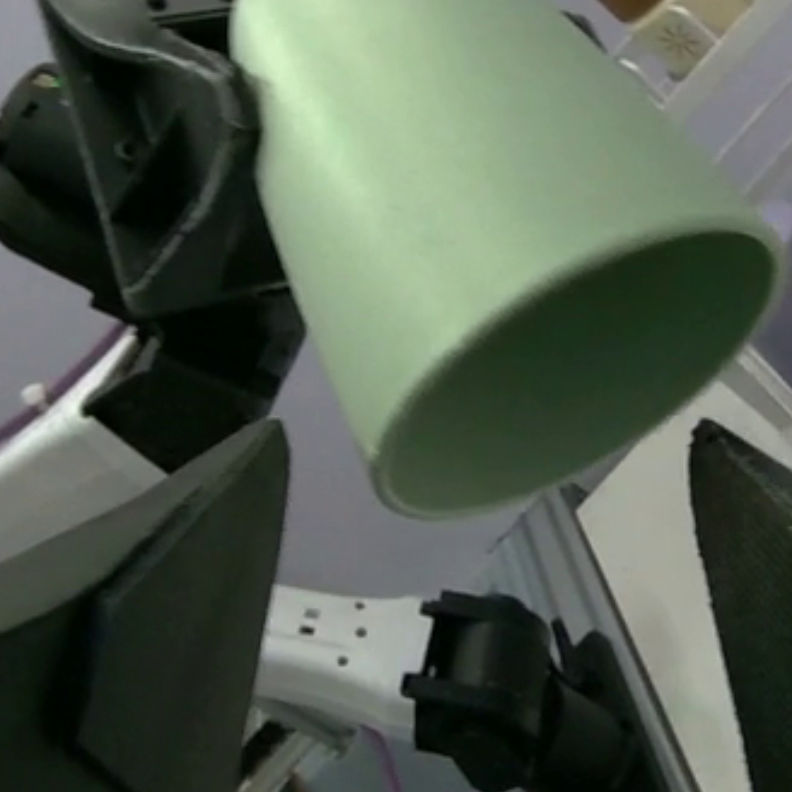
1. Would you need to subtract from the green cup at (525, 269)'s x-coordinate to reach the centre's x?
yes
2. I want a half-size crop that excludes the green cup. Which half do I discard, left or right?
right
